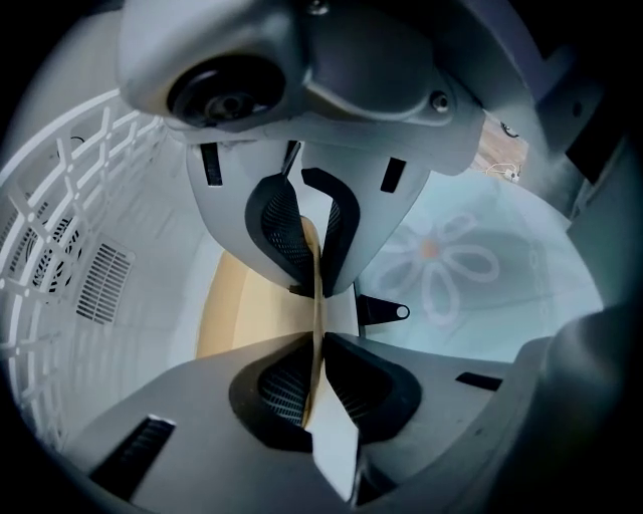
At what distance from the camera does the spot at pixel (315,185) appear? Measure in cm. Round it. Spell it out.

Seven centimetres

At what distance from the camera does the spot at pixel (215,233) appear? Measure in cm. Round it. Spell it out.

Eight centimetres

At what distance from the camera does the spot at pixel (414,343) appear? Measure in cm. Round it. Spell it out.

Twelve centimetres

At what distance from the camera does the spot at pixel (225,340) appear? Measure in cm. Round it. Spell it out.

Thirteen centimetres

